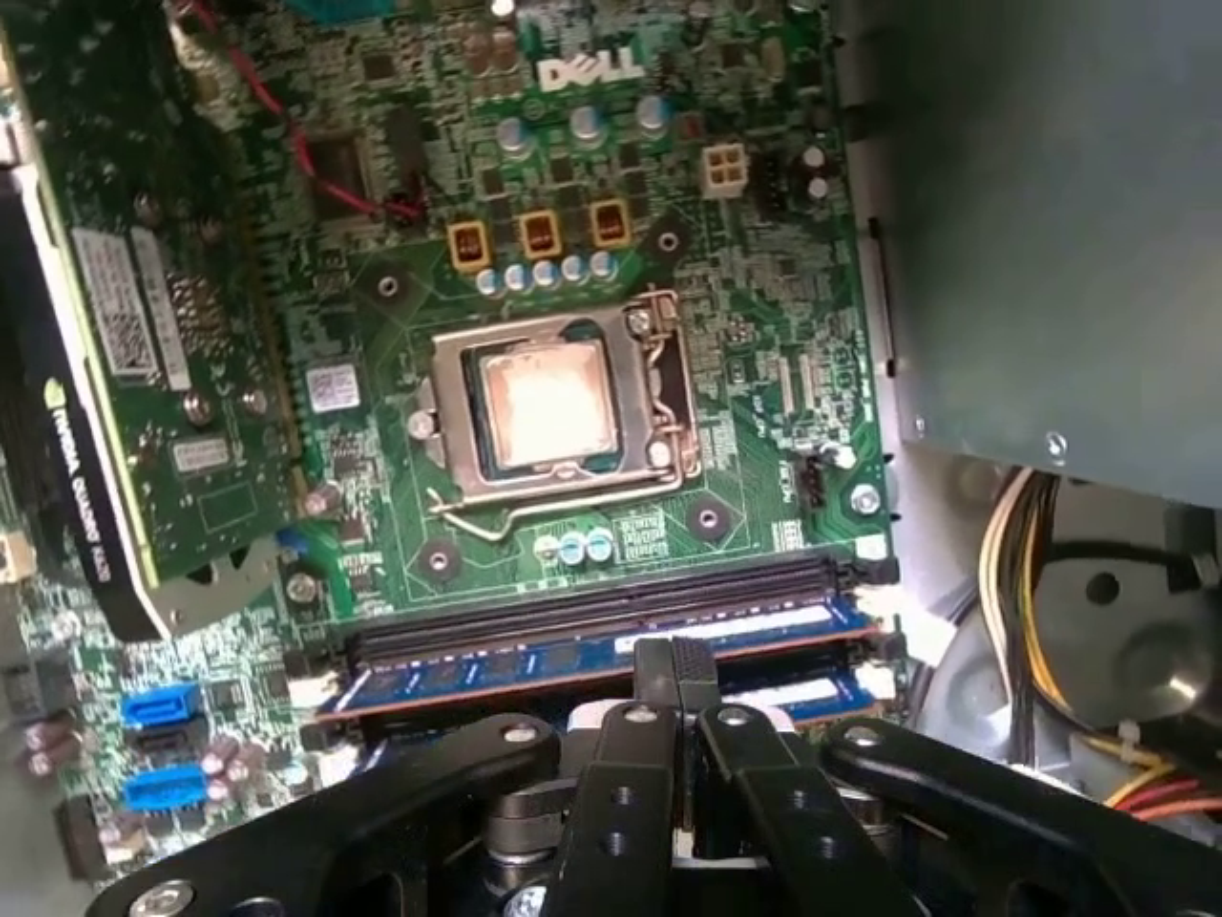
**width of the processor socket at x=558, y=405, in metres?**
0.050 meters.

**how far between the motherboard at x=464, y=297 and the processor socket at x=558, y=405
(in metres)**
0.038 meters.

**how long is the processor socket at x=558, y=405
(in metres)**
0.073 meters.

